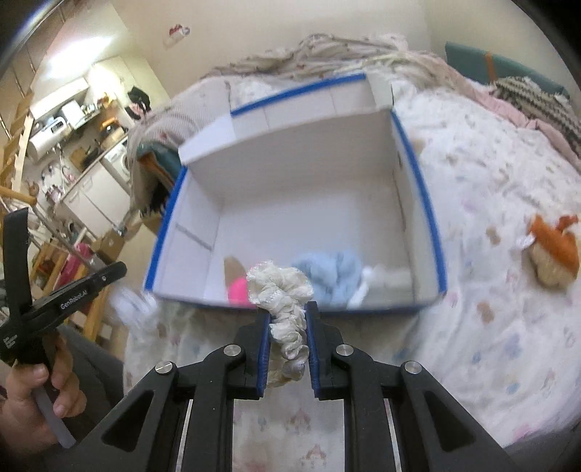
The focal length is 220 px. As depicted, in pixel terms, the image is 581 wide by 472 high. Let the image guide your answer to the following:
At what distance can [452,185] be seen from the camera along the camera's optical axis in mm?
291

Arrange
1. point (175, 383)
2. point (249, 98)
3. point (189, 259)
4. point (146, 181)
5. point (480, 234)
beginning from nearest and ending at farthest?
point (175, 383) < point (480, 234) < point (189, 259) < point (146, 181) < point (249, 98)

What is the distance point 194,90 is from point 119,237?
1.699m

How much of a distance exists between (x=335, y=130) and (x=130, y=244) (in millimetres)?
2151

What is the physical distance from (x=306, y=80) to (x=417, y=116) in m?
0.844

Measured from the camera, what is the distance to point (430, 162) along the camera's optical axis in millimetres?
340

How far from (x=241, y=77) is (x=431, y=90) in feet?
3.173

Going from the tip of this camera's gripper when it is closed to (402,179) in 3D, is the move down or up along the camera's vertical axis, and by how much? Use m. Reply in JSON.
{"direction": "up", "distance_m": 0.135}

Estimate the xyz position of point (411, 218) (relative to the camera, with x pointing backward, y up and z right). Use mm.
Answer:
(-230, 39, 143)

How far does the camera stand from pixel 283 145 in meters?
0.293

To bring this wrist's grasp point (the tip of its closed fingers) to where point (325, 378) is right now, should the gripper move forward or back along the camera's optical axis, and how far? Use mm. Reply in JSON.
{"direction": "back", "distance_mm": 62}

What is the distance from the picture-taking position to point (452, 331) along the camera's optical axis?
0.188m

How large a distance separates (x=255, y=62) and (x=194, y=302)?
1555mm

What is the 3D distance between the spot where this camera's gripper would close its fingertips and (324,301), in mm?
130

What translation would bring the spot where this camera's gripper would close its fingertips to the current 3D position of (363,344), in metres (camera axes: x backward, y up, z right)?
(-0.099, -0.069, 0.084)

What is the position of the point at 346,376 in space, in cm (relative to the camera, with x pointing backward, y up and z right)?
(-6.8, -4.4, 2.0)

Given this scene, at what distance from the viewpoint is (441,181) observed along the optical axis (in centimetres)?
30.5

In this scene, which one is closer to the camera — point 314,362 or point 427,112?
point 314,362

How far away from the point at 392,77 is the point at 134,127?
113.8 centimetres

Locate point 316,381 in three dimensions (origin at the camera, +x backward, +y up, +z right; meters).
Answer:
(-0.068, -0.045, 0.009)

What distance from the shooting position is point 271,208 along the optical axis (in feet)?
1.228

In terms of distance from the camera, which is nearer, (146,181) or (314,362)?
(314,362)

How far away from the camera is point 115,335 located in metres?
1.105

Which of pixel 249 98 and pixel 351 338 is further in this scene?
pixel 249 98

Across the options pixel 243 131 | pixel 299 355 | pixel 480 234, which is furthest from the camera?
pixel 243 131

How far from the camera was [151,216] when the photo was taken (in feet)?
2.628

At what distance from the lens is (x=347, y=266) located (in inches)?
9.78
